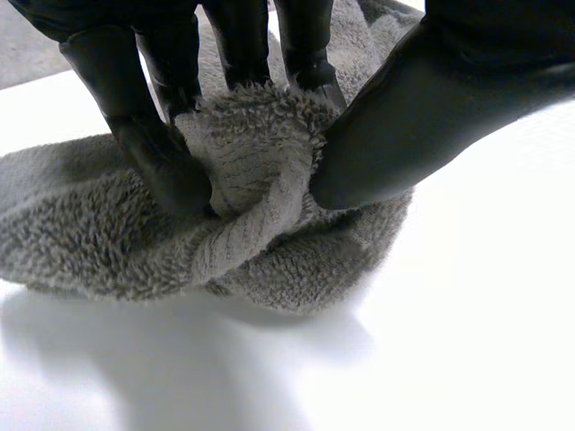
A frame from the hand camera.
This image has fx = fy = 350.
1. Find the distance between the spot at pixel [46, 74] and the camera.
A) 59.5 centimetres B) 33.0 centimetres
A)
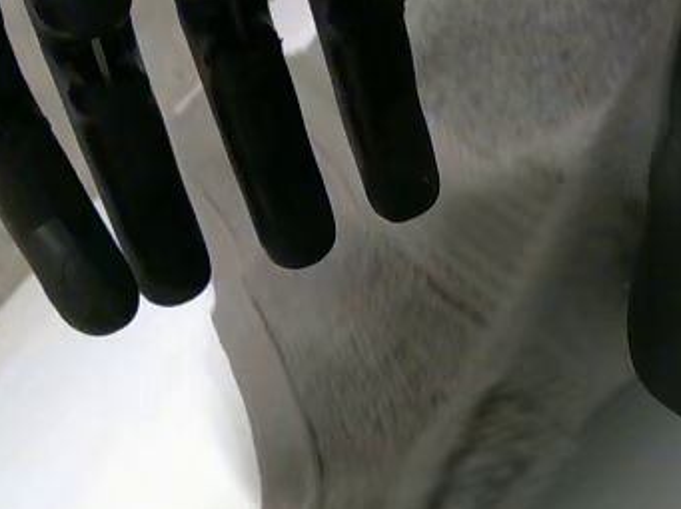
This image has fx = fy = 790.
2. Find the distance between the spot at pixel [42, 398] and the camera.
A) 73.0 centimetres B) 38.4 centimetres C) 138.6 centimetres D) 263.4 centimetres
B)
